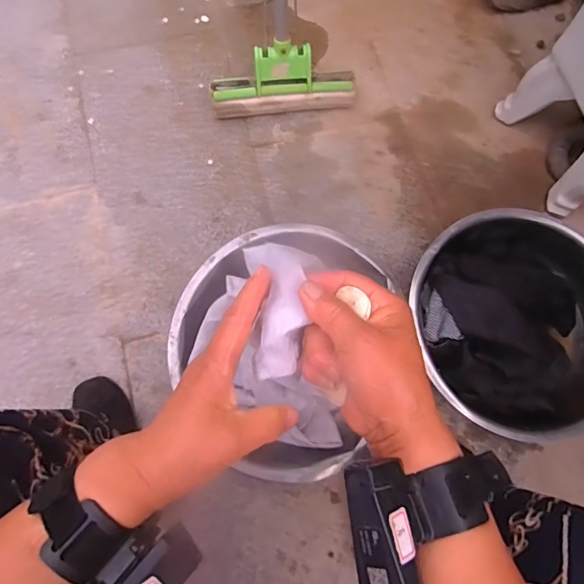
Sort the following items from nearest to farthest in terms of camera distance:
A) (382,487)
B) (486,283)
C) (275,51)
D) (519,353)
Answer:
(382,487) < (519,353) < (486,283) < (275,51)

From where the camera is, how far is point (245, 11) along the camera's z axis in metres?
0.903

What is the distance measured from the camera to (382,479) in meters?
0.247

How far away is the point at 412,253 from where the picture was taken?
0.803 m

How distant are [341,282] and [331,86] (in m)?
0.629

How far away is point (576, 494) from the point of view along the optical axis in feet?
2.251

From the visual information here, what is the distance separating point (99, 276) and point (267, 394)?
0.377 metres

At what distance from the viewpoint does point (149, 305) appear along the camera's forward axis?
0.765m

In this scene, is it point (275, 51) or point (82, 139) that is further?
point (82, 139)

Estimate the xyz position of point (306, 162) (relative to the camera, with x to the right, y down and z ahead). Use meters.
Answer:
(0.028, -0.255, 0.857)

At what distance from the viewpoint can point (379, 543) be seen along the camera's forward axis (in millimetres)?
243

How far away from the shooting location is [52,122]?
846 millimetres

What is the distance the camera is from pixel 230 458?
285 mm

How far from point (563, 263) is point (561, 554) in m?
0.625

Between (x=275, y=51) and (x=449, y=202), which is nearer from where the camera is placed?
(x=275, y=51)

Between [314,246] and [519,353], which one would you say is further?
[314,246]

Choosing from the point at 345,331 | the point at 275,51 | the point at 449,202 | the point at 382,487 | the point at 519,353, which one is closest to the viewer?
the point at 382,487

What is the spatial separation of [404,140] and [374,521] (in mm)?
766

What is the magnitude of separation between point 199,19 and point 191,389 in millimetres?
894

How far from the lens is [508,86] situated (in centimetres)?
87.5

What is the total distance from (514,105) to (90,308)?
847 millimetres

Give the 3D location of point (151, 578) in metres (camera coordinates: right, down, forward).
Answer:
(-0.085, 0.172, 0.283)

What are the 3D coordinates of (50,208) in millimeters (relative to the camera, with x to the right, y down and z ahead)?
(-437, -153, 798)
